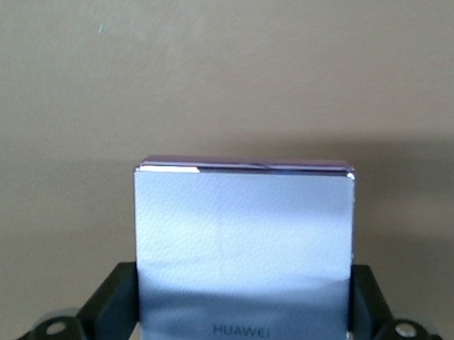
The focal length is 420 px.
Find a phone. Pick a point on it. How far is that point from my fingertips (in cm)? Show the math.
Where the fingertips would meet: pixel (247, 280), depth: about 16.4 cm
Phone: pixel (245, 240), depth: about 13.4 cm
Forward = object depth - fingertip depth = 13.4 - 16.4 = -3.0 cm
Right of the fingertips: about 0.1 cm
Down from the fingertips: about -2.4 cm
Straight-line distance = sqrt(forward^2 + right^2 + down^2) = sqrt((-3.0)^2 + 0.1^2 + (-2.4)^2) = 3.8 cm
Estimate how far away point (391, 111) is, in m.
0.21
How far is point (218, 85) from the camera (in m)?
0.21
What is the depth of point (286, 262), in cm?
13.4
